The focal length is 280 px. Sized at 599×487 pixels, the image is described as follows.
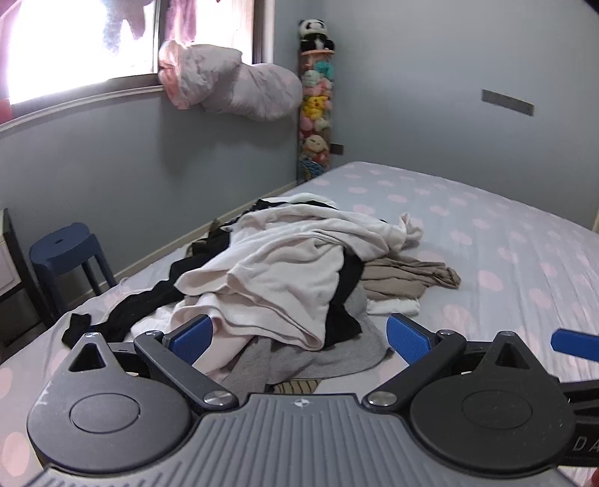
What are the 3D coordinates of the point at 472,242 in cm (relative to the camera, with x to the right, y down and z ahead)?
(46.6, -2.3, 65.7)

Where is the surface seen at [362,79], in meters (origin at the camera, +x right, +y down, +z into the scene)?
(0.476, -1.345, 1.842)

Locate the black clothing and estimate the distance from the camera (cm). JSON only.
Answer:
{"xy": [340, 321], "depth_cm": 39.8}

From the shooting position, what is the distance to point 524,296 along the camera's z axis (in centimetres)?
46.4

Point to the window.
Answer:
(75,45)

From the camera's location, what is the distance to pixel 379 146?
80.13 inches

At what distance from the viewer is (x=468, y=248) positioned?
628mm

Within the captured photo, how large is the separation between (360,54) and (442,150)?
98.1 cm

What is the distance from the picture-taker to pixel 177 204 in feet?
4.559

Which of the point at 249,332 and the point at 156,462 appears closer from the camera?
the point at 156,462

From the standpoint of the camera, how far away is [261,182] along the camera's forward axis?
6.416 feet

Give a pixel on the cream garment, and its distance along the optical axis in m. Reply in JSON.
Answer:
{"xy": [270, 270], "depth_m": 0.378}

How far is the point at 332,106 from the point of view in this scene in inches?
81.65

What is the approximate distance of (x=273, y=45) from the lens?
158.4cm

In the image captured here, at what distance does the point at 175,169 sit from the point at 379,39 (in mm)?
1760

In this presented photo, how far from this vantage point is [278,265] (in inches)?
15.38

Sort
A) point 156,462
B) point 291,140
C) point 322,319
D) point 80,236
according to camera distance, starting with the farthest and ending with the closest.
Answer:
point 291,140, point 80,236, point 322,319, point 156,462

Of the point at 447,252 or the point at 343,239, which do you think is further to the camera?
the point at 447,252

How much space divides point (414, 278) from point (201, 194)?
1344 mm

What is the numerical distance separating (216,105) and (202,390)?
4.838 ft
